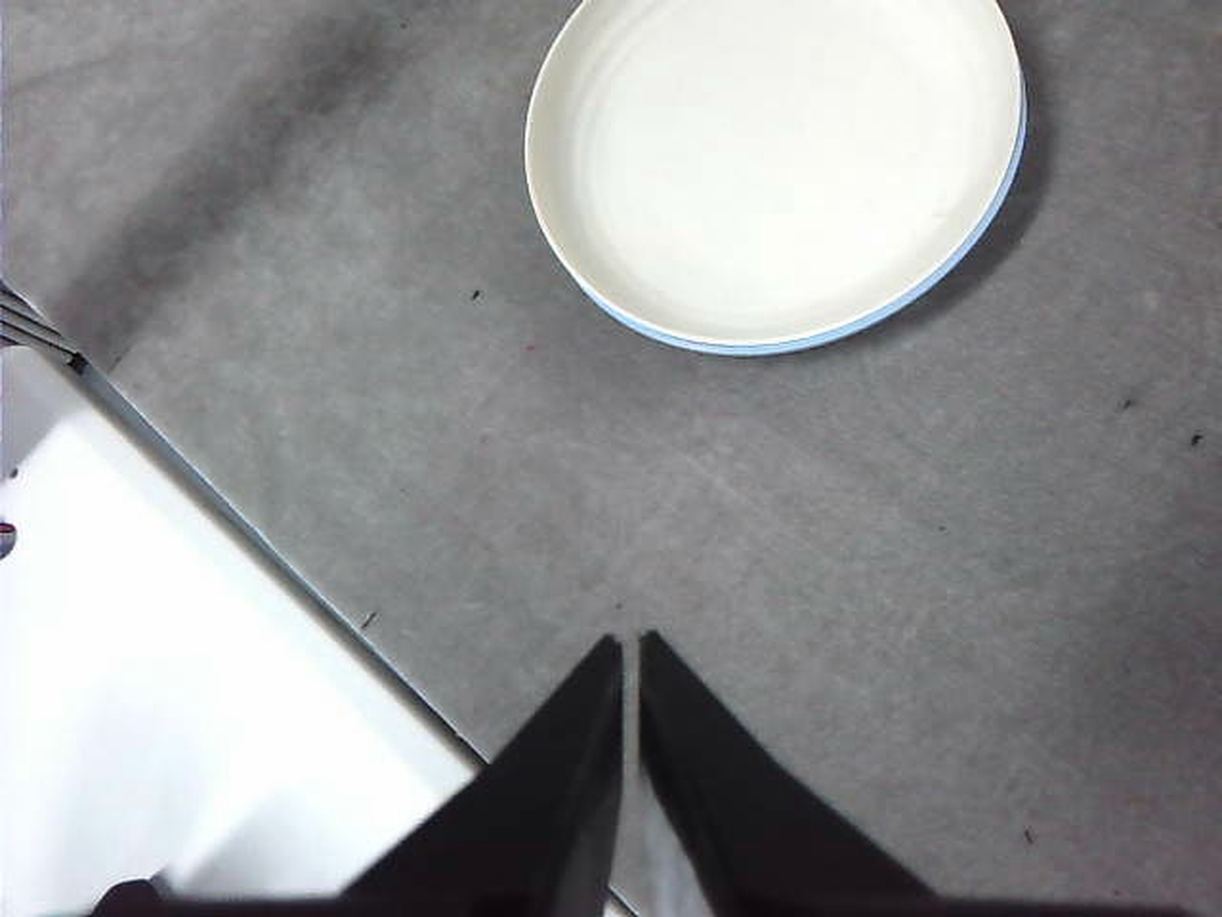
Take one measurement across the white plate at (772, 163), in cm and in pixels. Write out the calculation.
Actual span ≈ 20.1 cm
Edge pixels: (527, 178), (1012, 178)
Apparent span = 1012 - 527 = 485 px
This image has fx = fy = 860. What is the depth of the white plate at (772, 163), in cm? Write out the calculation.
Distance from the camera = focal length × actual span / apparent span = 860 × 20.1 / 485 = 35.6 cm
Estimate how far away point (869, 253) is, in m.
0.35
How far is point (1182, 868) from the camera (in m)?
0.27
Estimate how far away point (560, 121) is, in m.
0.41
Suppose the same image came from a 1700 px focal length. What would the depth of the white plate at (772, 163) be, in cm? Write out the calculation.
Distance from the camera = focal length × actual span / apparent span = 1700 × 20.1 / 485 = 70.5 cm
